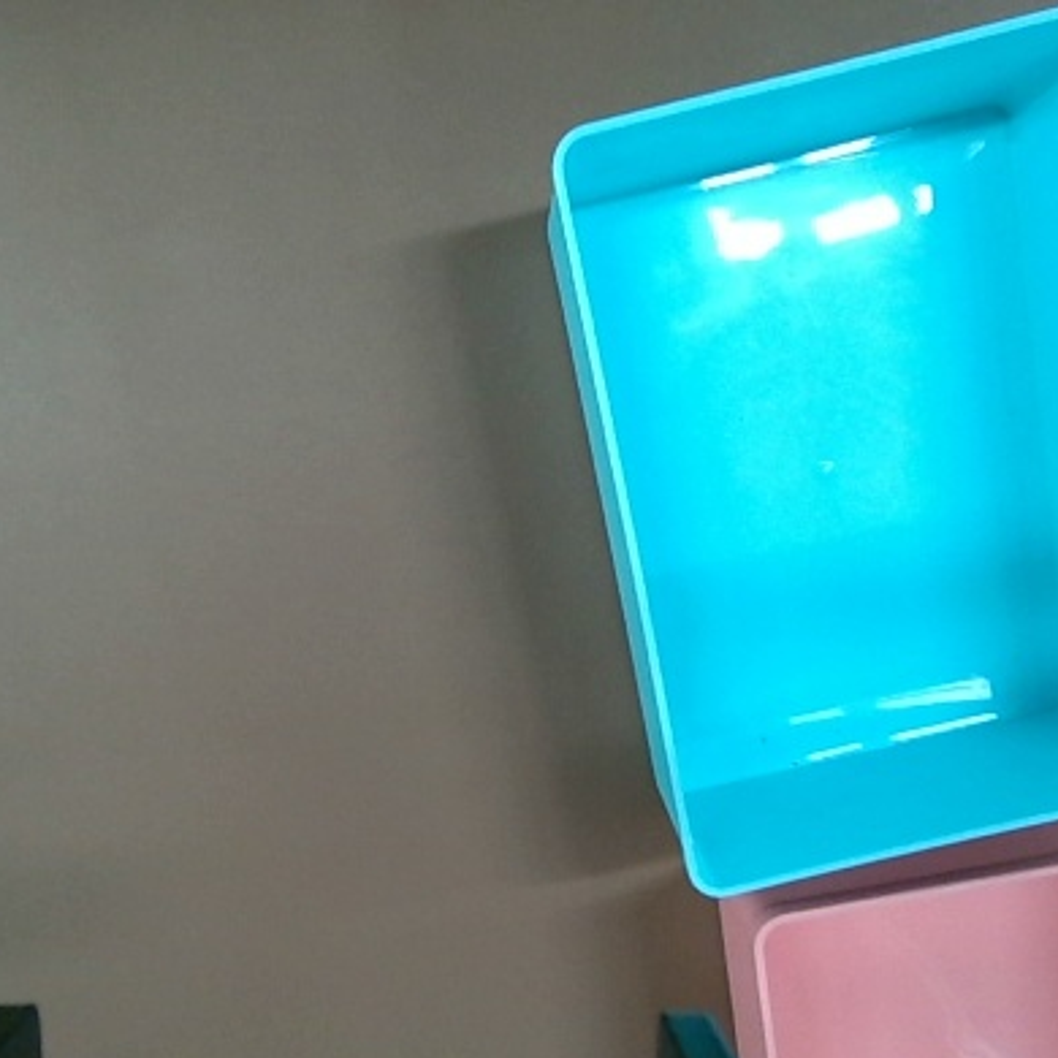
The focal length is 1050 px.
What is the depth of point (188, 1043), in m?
0.571
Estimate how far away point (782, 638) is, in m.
0.535
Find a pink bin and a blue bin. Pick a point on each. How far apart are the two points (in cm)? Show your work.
Pink bin: pixel (1032, 1015), depth ≈ 58.0 cm
Blue bin: pixel (883, 297), depth ≈ 50.0 cm
Offset across the image ≈ 39.1 cm
Depth offset = 58.0 - 50.0 = 8.0 cm
Straight-line distance = √(offset across the image² + depth offset²) = √(39.1² + 8.0²) = 39.9 cm
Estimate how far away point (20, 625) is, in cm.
52.2
